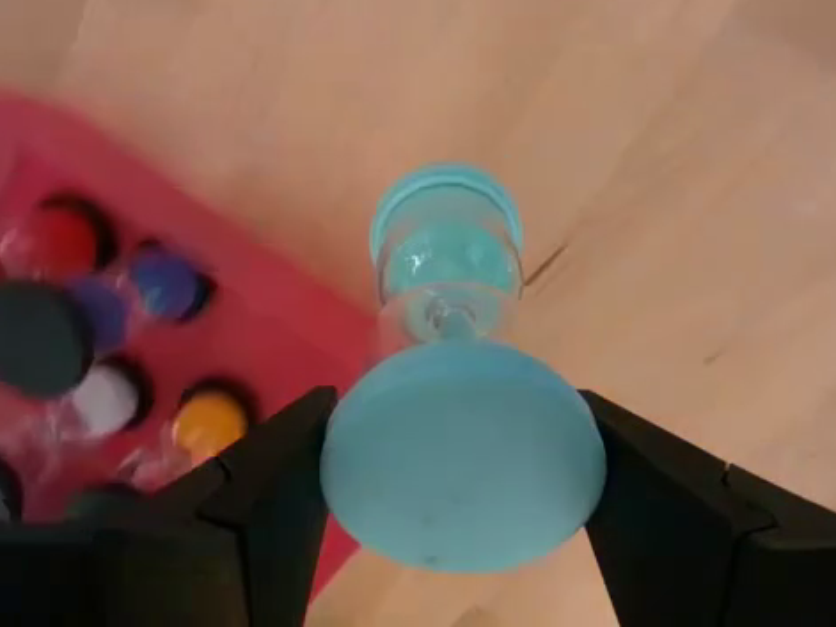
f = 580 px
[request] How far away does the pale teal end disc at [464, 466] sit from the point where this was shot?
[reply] Roughly 3 in from the viewpoint.
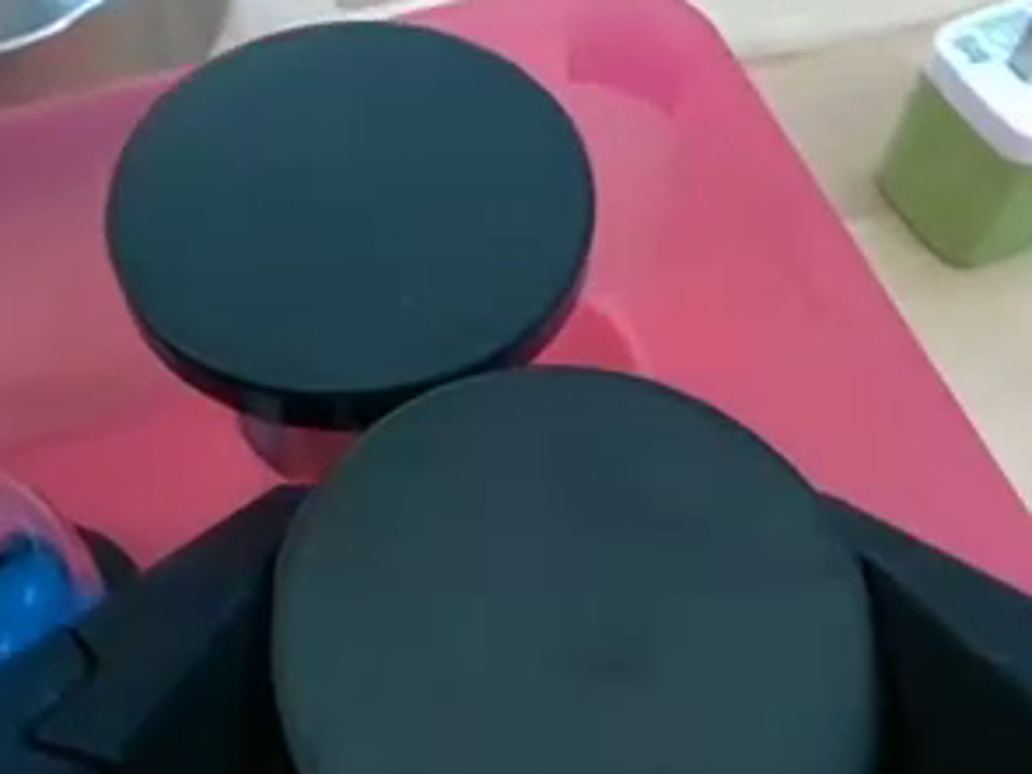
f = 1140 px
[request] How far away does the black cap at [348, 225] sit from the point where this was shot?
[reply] Roughly 4 in from the viewpoint.
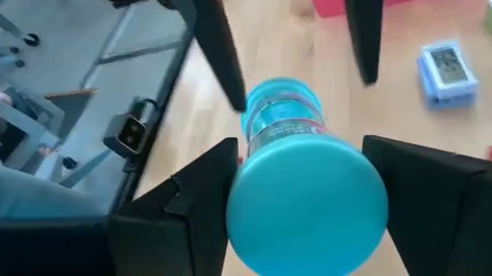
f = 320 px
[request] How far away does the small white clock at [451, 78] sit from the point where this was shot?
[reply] Roughly 12 in from the viewpoint.
